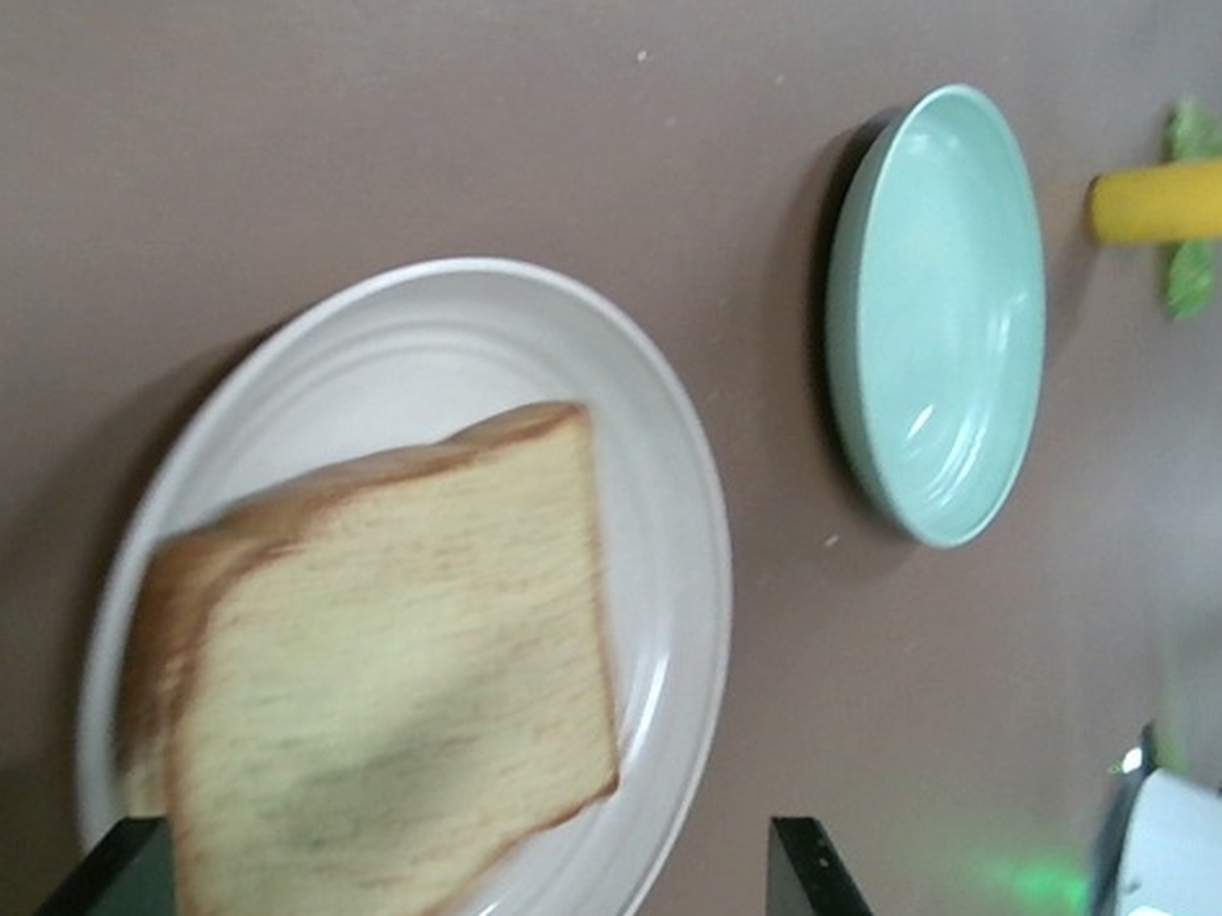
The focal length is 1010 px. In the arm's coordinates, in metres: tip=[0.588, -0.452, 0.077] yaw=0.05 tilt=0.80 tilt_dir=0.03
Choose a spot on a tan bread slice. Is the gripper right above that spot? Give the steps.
Tan bread slice: pixel (369, 699)
Where the gripper would land: (270, 740)
Error right in the picture ~ 0.026 m
Error up in the picture ~ 0.002 m
Picture right, in the arm's axes = (cos(yaw), sin(yaw)) = (cos(0.05), sin(0.05)) = (0.999, 0.050)
Picture up, in the arm's axes = (-sin(yaw), cos(yaw)) = (-0.050, 0.999)
Move = error right * picture right + error up * picture up = 0.026 * (0.999, 0.050) + 0.002 * (-0.050, 0.999) = (0.026, 0.003) m
New position = tip + move = (0.588, -0.452) + (0.026, 0.003) = (0.614, -0.449) m
Distance to move = sqrt(0.026**2 + 0.003**2) = 0.026 m
Lined up (within 0.02 m)? 0.026 >= 0.02, so no
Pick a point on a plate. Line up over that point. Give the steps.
Plate: pixel (935, 263)
Where the gripper would land: (270, 740)
Error right in the picture ~ 0.372 m
Error up in the picture ~ 0.118 m
Picture right, in the arm's axes = (cos(yaw), sin(yaw)) = (cos(0.05), sin(0.05)) = (0.999, 0.050)
Picture up, in the arm's axes = (-sin(yaw), cos(yaw)) = (-0.050, 0.999)
Move = error right * picture right + error up * picture up = 0.372 * (0.999, 0.050) + 0.118 * (-0.050, 0.999) = (0.366, 0.136) m
New position = tip + move = (0.588, -0.452) + (0.366, 0.136) = (0.954, -0.316) m
Distance to move = sqrt(0.366**2 + 0.136**2) = 0.390 m
Already lined up (within 0.02 m)? 0.390 >= 0.02, so no
